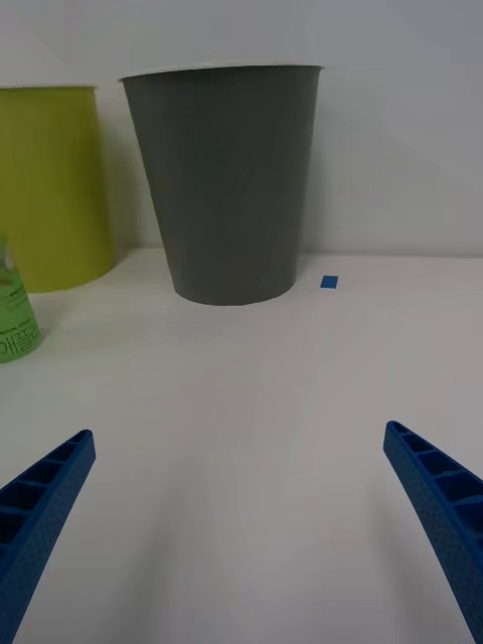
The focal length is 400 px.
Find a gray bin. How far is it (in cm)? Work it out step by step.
Pixel: (226, 182)
Edge pixels: (220, 67), (228, 305)
Size in pixels = √((228 - 220)² + (305 - 67)²) = 238 px
Real size ≈ 22.7 cm
Distance from the camera = focal length · real size / size in pixels = 400 · 22.7 / 238 = 38.2 cm
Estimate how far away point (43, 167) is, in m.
0.43
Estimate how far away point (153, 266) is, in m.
0.57
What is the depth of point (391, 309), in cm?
42.0
